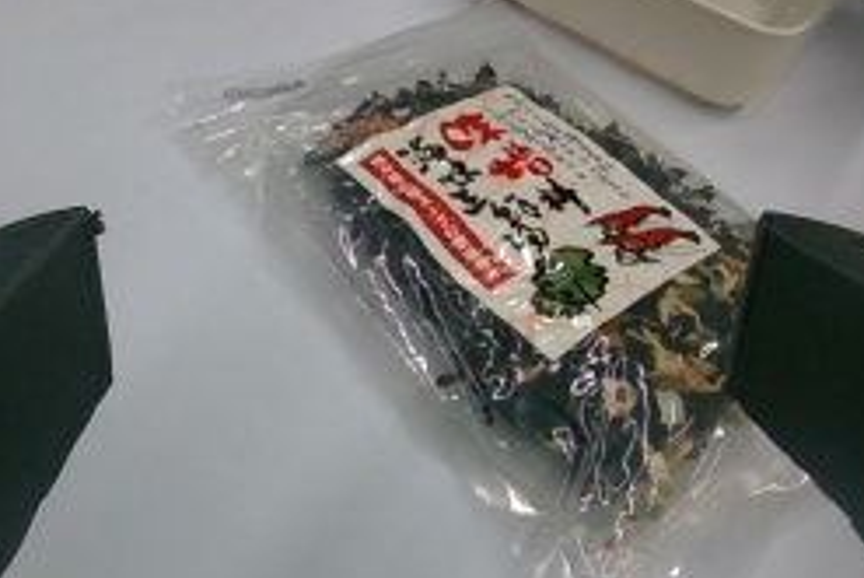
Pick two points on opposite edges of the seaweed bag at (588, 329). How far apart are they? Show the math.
Physical size ≈ 26.1 cm
Edge pixels: (368, 48), (761, 550)
Size in pixels = √((761 - 368)² + (550 - 48)²) = 638 px
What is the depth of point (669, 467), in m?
0.238
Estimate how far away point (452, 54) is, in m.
0.365
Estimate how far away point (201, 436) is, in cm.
24.5
